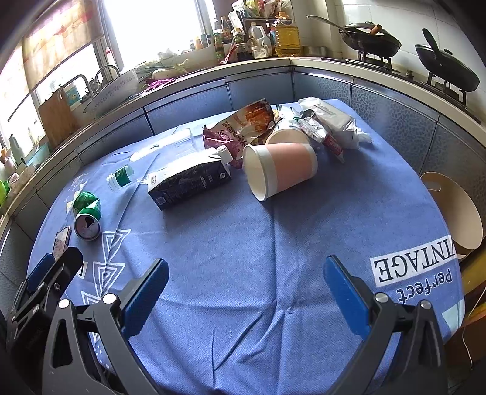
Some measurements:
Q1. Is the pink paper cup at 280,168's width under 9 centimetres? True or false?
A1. true

